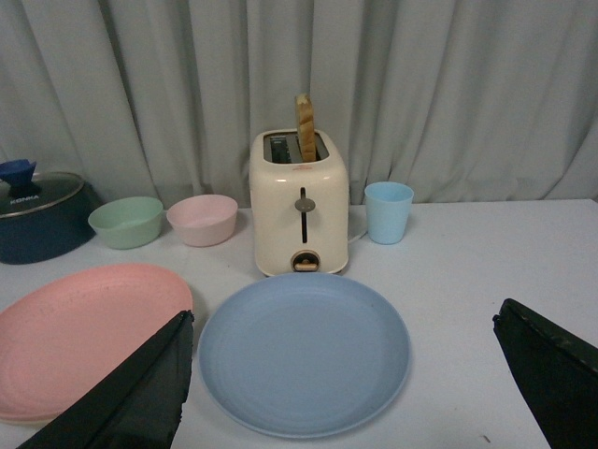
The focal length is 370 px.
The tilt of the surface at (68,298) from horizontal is 29°.
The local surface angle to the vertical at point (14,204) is 85°.
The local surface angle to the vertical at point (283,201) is 9°.
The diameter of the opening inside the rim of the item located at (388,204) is 7.6 cm.
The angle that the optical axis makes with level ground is 30°.
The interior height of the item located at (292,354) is 2.0 cm.
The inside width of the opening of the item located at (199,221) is 11.0 cm.
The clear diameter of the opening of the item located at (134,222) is 10.5 cm.
